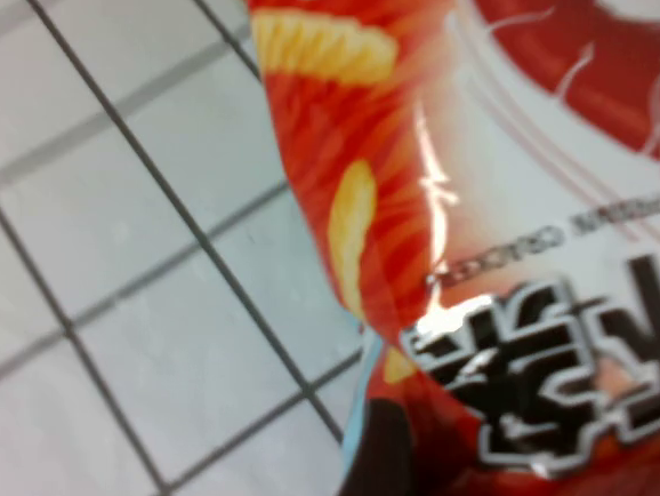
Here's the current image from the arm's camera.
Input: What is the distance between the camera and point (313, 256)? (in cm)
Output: 17.2 cm or so.
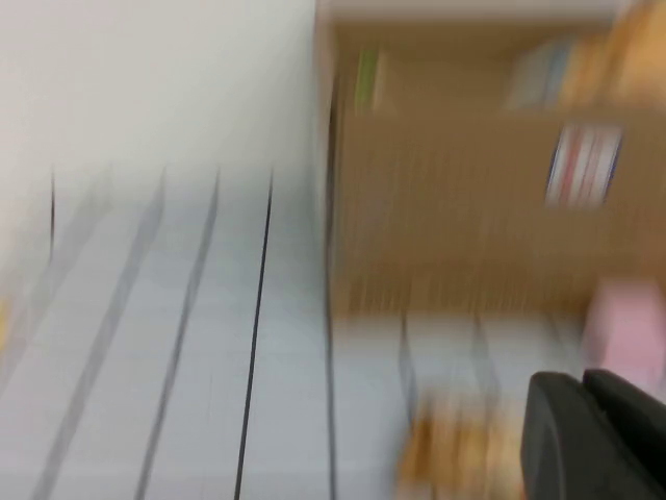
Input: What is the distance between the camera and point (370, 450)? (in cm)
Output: 33.3 cm or so.
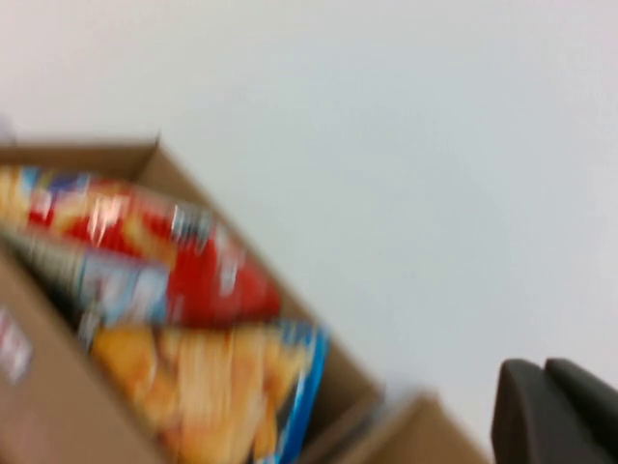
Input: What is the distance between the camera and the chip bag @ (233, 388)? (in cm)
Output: 35.1 cm or so.
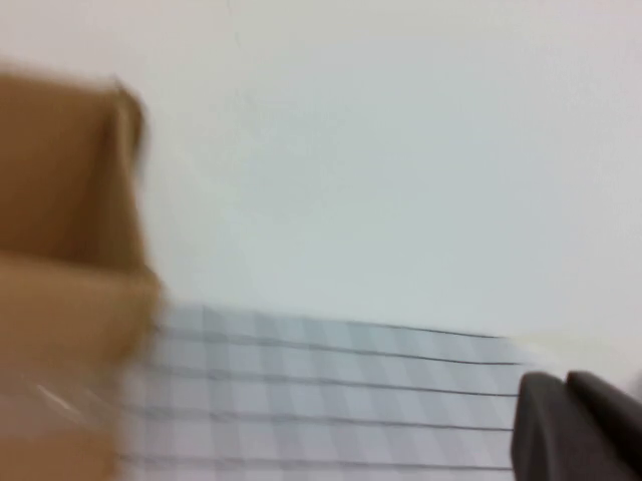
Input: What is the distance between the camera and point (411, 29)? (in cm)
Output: 41.3 cm or so.
